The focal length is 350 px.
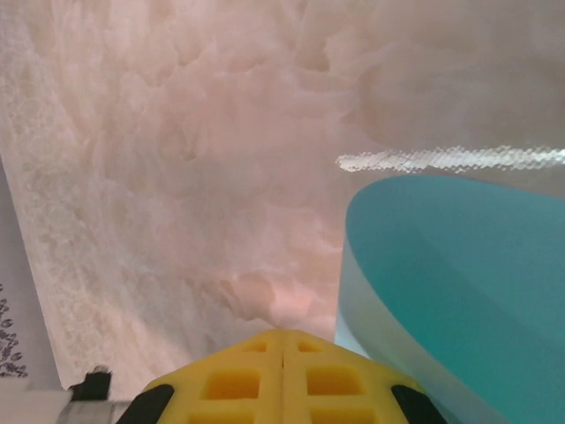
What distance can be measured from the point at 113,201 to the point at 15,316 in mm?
439

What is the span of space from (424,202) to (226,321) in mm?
129

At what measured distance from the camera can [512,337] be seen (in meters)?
0.089

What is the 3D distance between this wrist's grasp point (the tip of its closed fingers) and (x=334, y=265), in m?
0.045

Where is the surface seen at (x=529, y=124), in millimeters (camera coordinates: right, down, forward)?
(59, -22, 83)

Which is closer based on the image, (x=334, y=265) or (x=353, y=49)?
(x=353, y=49)

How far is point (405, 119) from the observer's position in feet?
0.334

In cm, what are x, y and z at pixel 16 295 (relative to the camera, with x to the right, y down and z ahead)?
(-41.5, 12.4, 53.4)

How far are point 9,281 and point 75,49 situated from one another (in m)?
0.452

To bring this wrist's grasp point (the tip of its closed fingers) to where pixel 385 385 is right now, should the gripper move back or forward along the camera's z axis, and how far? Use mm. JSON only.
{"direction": "back", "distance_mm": 30}

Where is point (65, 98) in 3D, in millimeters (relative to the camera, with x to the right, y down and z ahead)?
(-173, -94, 274)

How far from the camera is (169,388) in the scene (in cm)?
6.2

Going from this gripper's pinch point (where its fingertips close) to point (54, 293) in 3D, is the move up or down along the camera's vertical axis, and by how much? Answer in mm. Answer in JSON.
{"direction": "down", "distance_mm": 66}

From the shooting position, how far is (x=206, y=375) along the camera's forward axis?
0.221ft

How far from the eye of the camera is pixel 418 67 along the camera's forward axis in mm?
96

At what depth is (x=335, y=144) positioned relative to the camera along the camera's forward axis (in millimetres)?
119

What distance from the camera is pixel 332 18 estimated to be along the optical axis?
0.110 metres

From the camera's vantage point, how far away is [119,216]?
0.252m

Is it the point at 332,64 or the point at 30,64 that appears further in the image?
the point at 30,64

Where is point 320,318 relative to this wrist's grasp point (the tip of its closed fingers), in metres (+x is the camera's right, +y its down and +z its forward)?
(0.015, 0.007, 0.048)

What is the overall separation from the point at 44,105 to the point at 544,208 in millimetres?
375

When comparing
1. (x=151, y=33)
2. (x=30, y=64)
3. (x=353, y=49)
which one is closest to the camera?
(x=353, y=49)

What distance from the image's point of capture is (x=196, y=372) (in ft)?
0.223

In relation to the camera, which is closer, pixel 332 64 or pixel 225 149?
pixel 332 64

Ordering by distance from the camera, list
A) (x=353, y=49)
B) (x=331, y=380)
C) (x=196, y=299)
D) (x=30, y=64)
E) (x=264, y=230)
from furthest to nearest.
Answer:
(x=30, y=64)
(x=196, y=299)
(x=264, y=230)
(x=353, y=49)
(x=331, y=380)

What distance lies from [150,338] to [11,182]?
1.206 feet

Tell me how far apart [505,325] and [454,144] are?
0.049 meters
